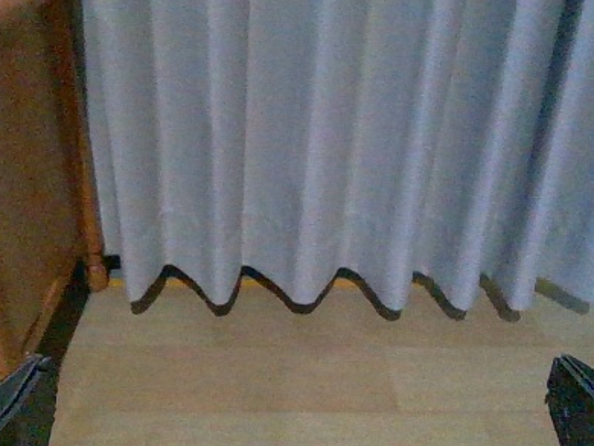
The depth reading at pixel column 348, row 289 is 103.1 cm.
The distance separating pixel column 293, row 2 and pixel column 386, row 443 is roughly 57.0 cm.
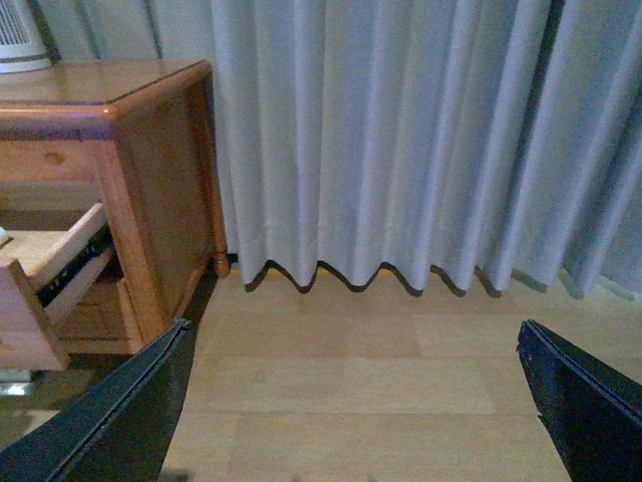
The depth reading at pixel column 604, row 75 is 71.3 cm.
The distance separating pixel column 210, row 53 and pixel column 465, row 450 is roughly 80.4 cm.
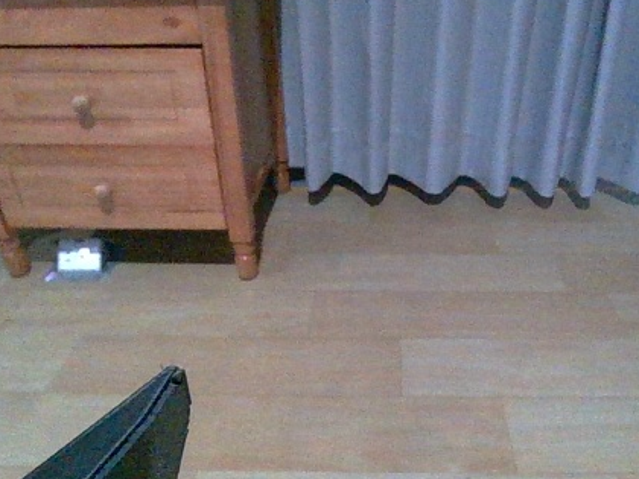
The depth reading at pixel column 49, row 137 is 92.2 cm.
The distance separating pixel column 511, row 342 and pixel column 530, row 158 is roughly 31.7 cm.
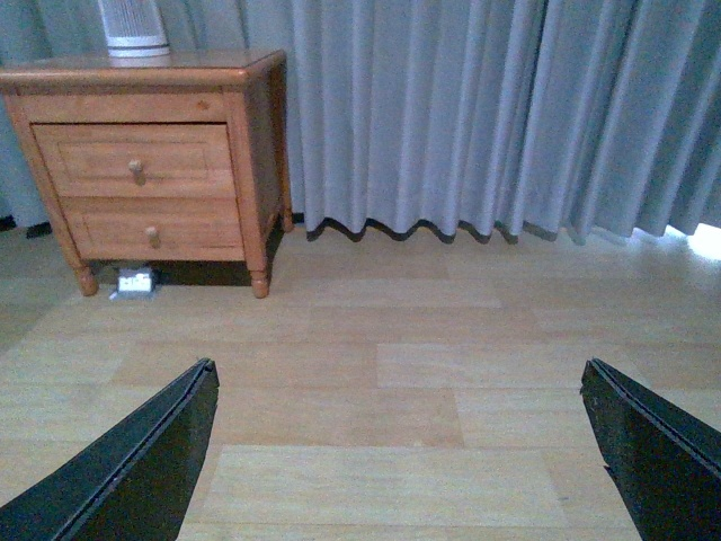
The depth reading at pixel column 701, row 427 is 7.6 cm.
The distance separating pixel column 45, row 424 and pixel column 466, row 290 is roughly 88.8 cm.
